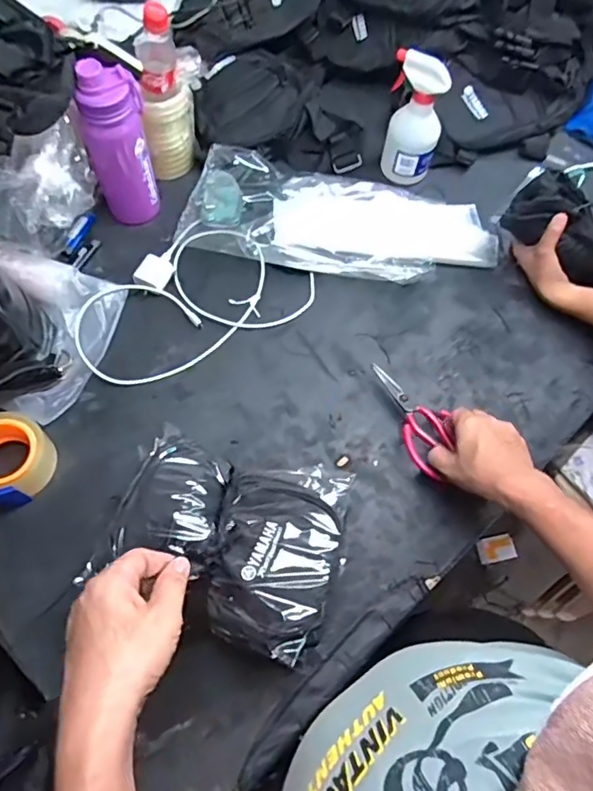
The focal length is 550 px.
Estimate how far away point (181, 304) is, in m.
0.752
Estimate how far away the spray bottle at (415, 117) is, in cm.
81.2
